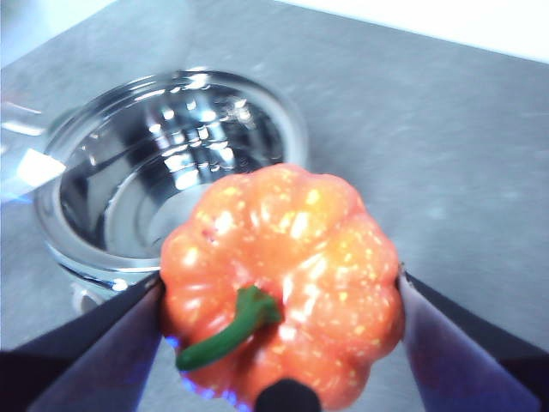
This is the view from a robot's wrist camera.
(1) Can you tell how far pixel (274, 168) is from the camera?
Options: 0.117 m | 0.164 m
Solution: 0.117 m
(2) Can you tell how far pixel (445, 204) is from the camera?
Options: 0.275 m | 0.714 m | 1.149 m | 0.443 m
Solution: 0.443 m
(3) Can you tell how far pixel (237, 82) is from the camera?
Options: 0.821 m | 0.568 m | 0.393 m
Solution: 0.393 m
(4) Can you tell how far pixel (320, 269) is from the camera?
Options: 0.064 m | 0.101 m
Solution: 0.101 m
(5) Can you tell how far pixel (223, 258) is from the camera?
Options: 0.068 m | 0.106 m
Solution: 0.106 m
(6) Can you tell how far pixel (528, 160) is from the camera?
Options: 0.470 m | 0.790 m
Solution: 0.470 m
